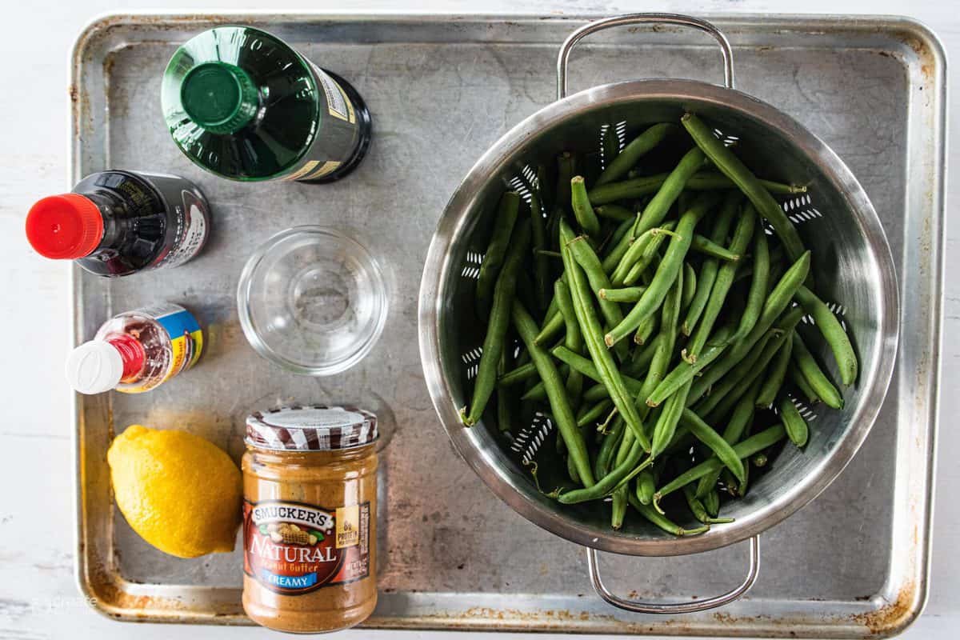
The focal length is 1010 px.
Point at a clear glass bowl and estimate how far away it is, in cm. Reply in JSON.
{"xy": [312, 302], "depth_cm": 57.6}
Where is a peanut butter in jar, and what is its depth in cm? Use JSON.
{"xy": [310, 519], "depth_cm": 51.8}
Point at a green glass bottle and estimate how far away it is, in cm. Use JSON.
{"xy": [262, 110], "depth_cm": 44.8}
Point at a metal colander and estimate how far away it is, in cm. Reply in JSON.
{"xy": [818, 226], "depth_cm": 50.9}
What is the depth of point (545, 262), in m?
0.52
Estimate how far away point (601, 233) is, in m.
0.51
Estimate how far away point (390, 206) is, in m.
0.56
